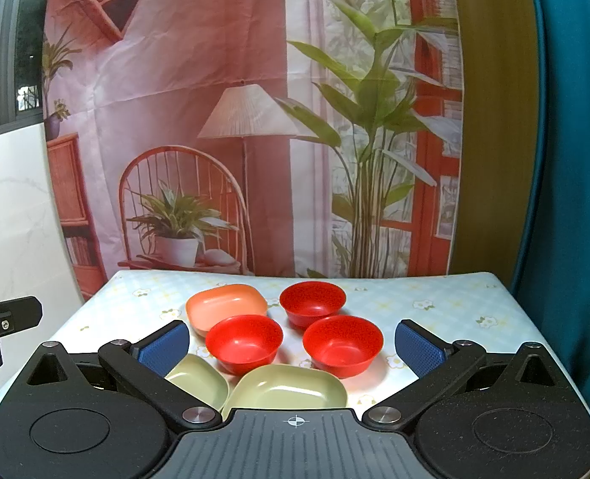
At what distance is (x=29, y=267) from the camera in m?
0.90

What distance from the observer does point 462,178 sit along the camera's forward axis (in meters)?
0.64

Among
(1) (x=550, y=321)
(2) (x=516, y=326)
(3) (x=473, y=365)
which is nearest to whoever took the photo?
(3) (x=473, y=365)

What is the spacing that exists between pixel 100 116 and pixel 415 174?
85.2 centimetres

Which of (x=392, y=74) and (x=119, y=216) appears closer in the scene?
(x=392, y=74)

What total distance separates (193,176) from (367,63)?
49.4cm

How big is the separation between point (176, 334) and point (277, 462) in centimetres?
8.1

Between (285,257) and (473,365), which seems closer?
(473,365)

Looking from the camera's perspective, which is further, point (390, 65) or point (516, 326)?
point (390, 65)

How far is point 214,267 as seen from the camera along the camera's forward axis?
2.784 feet

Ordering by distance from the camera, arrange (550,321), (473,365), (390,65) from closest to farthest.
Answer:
1. (473,365)
2. (550,321)
3. (390,65)

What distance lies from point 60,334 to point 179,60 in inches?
26.98

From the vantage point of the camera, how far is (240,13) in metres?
0.59

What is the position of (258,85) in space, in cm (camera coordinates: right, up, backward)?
(-8.1, 34.5, -64.9)

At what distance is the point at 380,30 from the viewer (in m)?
0.56

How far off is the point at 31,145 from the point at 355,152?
113.4cm

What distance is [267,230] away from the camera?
30.98 inches

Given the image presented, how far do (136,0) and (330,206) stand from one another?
30.65 inches

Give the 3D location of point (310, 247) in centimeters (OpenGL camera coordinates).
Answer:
(3.9, -2.0, -78.2)

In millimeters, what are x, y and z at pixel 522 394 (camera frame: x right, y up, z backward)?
(53, -35, -53)

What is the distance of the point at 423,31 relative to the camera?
1.755ft

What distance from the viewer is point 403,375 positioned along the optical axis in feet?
1.37

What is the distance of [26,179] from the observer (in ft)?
2.76
